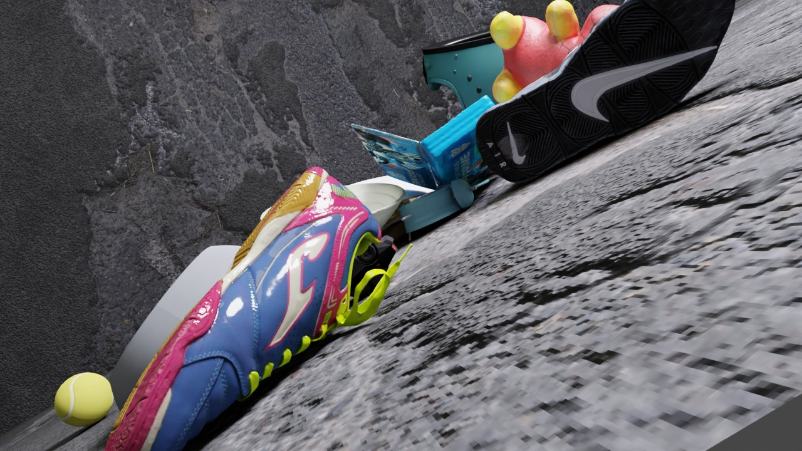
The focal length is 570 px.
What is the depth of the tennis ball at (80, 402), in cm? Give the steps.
Edges: (54, 400), (114, 400)
Physical size ≈ 7.5 cm
Apparent size = 114 - 54 = 60 px
Depth = focal length * physical size / apparent size = 570 * 7.5 / 60 = 71.2 cm
